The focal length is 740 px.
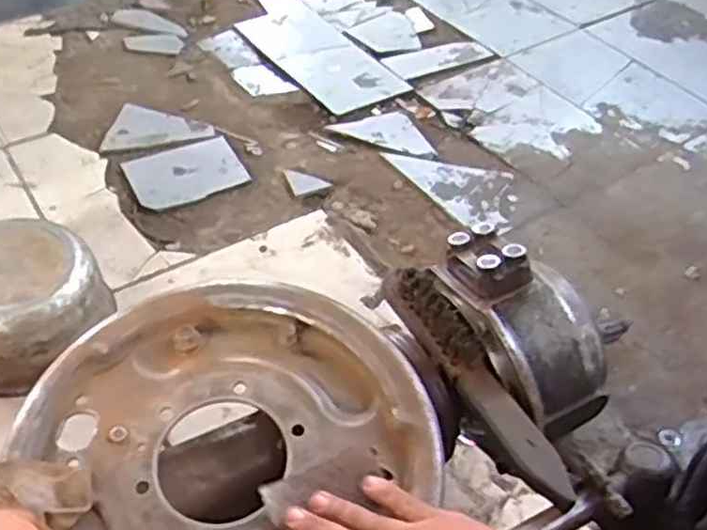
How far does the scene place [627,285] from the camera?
45.92 inches

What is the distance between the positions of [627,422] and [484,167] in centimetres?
51.8

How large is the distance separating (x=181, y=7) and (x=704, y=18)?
118.1cm

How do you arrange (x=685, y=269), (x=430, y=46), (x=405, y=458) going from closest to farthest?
(x=405, y=458) < (x=685, y=269) < (x=430, y=46)

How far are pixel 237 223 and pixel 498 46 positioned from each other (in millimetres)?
765

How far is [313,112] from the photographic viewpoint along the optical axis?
1.398 metres

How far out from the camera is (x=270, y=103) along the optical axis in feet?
4.659

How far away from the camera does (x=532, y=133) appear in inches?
53.96

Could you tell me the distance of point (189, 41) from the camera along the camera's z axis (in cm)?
152.5

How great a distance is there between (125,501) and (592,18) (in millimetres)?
1574

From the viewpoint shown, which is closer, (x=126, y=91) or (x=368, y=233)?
(x=368, y=233)

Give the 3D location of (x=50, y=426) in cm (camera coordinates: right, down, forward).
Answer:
(-22.0, 11.7, 53.0)

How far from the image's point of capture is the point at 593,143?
136.5cm

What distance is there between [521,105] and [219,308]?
100.1 cm

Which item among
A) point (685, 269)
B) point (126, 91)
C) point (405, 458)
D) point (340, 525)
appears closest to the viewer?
point (340, 525)

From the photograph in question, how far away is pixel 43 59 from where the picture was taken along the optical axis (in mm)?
1406

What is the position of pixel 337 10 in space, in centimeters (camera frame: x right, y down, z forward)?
(-3.6, -56.8, 163.5)

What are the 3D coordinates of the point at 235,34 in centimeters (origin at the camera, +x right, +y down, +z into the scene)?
(-25.1, -48.9, 154.5)

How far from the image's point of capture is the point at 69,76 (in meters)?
1.381

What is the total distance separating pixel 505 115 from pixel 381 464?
1.013 metres

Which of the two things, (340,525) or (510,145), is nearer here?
(340,525)

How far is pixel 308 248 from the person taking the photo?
3.730ft

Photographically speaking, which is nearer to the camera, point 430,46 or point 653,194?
point 653,194
